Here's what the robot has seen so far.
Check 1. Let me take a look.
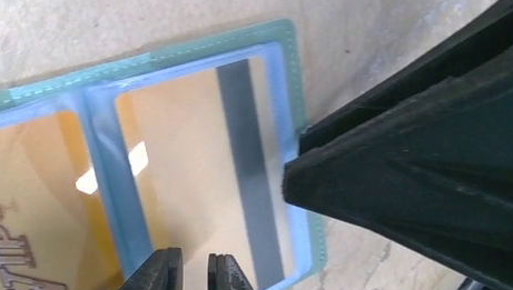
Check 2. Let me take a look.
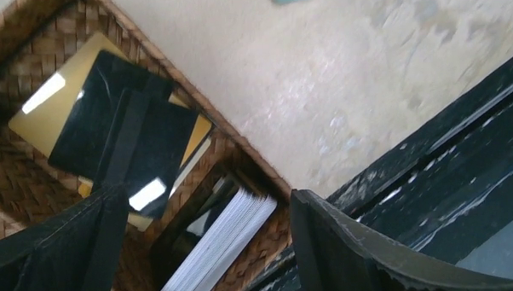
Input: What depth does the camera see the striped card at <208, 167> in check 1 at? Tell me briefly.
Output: Around 168 mm.
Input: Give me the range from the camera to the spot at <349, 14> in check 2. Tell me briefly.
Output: Roughly 285 mm from the viewpoint.
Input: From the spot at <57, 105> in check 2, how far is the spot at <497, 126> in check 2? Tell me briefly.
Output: 379 mm
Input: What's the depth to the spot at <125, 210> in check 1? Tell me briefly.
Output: Around 151 mm.
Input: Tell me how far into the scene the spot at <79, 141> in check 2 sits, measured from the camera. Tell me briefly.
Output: Somewhere near 238 mm.
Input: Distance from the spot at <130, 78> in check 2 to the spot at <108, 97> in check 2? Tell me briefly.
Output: Approximately 19 mm.
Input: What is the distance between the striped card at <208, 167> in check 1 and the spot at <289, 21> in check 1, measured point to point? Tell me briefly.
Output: Roughly 63 mm.
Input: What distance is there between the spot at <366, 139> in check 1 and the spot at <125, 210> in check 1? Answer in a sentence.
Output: My estimate is 77 mm.
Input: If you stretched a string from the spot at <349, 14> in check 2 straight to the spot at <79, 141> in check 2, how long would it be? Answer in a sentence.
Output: It's about 219 mm.
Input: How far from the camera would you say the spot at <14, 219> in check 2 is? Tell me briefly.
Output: Roughly 172 mm.
